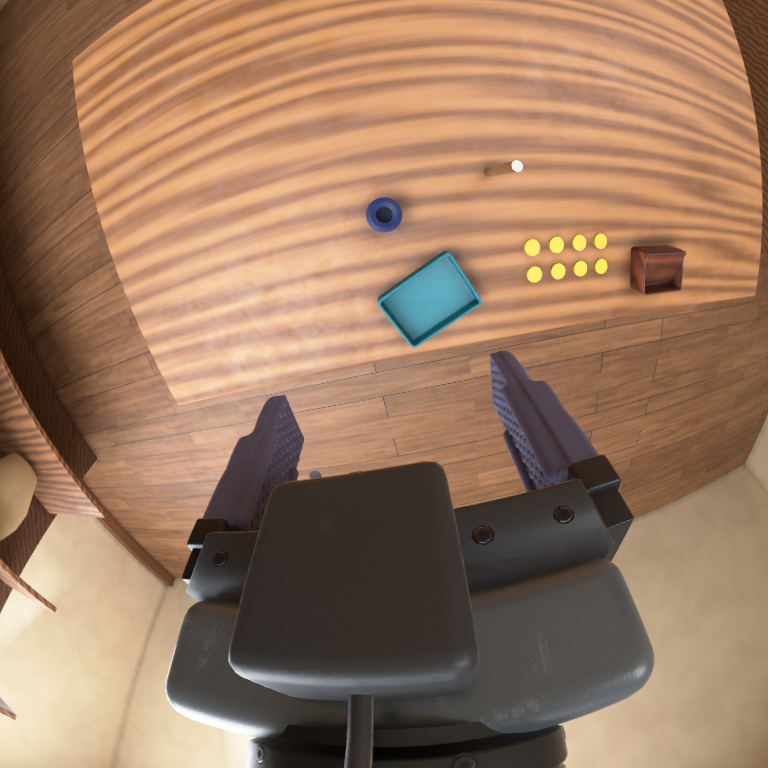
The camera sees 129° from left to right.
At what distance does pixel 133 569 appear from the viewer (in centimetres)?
233.7

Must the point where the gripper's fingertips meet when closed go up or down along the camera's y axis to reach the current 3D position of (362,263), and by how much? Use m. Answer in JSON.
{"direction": "up", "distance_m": 0.210}

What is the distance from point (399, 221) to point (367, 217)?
49mm

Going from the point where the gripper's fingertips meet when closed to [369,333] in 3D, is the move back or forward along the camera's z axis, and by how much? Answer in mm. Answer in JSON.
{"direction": "forward", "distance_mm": 458}

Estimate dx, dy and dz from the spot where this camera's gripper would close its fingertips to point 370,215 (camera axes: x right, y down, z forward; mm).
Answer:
(-24, -262, 316)

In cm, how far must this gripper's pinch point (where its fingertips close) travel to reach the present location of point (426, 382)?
142.9

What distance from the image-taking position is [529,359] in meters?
1.516

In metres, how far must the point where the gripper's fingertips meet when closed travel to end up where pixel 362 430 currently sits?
1.575

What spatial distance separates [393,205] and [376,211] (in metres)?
0.047

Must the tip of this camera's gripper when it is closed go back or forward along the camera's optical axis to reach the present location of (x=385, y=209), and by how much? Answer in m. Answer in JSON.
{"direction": "forward", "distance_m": 0.344}

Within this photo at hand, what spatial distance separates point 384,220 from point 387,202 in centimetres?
4.8

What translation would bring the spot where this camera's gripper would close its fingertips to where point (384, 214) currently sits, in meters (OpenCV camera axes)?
(-0.002, -0.281, 0.348)

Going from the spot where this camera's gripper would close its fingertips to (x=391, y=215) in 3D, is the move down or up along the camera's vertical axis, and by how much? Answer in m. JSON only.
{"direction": "up", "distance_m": 0.280}

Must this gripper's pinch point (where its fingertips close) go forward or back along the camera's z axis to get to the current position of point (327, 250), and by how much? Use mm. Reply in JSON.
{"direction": "forward", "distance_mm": 380}

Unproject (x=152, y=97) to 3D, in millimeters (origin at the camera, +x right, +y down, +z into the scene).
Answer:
(-421, -521, 359)

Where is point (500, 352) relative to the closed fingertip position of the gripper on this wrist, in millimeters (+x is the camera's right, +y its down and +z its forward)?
(48, -21, -15)

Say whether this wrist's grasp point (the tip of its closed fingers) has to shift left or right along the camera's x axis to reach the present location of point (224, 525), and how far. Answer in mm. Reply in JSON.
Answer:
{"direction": "left", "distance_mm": 52}

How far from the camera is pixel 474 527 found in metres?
0.065

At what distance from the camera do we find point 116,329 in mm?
1390

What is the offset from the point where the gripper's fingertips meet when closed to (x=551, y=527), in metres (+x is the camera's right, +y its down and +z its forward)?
(0.031, 0.022, -0.099)
